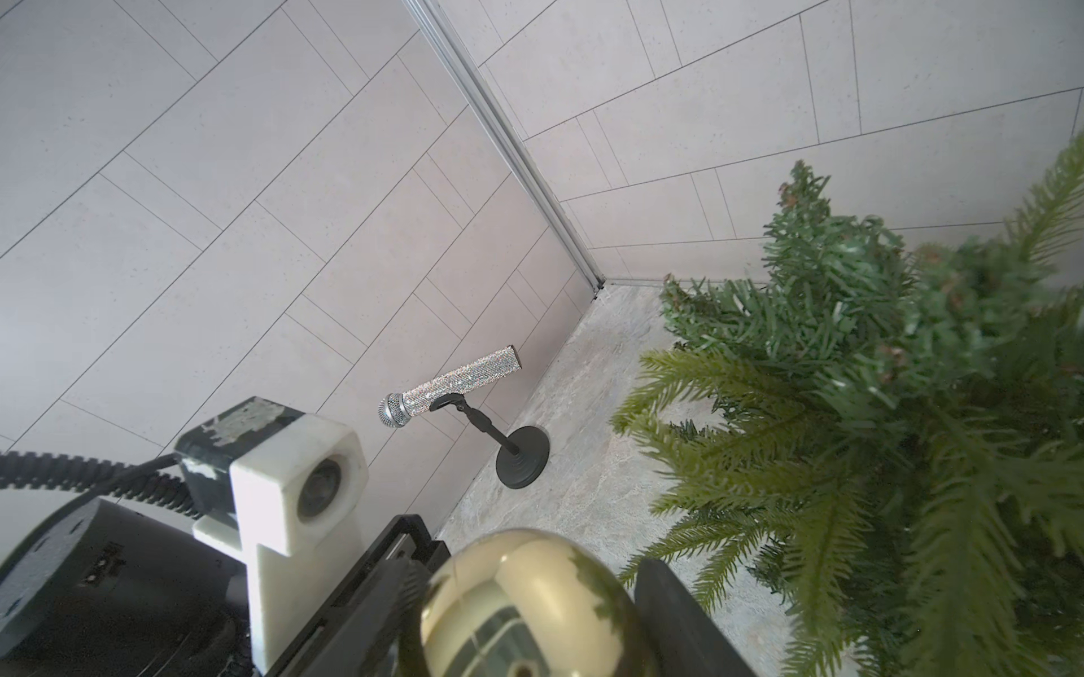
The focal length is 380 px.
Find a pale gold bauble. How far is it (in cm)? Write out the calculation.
Location: (528, 610)
Opposite edges: (424, 603), (632, 603)
Size in pixels = 632 − 424 = 208 px
Real size ≈ 4.5 cm
Depth = focal length × real size / size in pixels = 380 × 4.5 / 208 = 8.2 cm
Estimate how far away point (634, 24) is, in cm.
44.9
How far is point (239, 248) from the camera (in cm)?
54.5
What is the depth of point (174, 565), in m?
0.17
